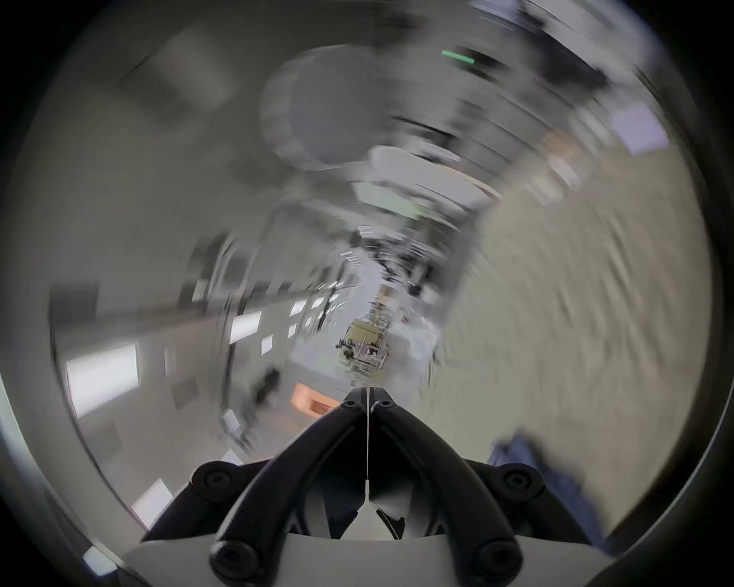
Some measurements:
> Please tell me the depth of pixel (x=531, y=176) as seen from the camera.
[a] 94.3 in
[b] 21.6 in
[c] 10.3 in
[d] 45.1 in
b
> Estimate how far pixel (x=525, y=168) lies from pixel (x=420, y=396) in the physical scene.
[a] 47.7 in
[b] 74.6 in
a
> How far back from the lens is pixel (x=438, y=254)?
[a] 146.9 in
[b] 85.1 in
a
> what is distance of pixel (x=432, y=355) to the camera
[a] 77.8 in
[b] 45.6 in
[c] 132.8 in
[d] 226.7 in
b
> Find the depth of pixel (x=525, y=168).
[a] 32.8 in
[b] 16.4 in
[c] 23.2 in
[d] 11.6 in
c
> Depth-wise, how much farther is pixel (x=420, y=396) than pixel (x=522, y=311)?
[a] 5.9 in
[b] 9.5 in
[c] 24.4 in
[d] 15.2 in
c
> Guess how far pixel (x=359, y=138) is from the lens.
[a] 48.6 in
[b] 81.8 in
a
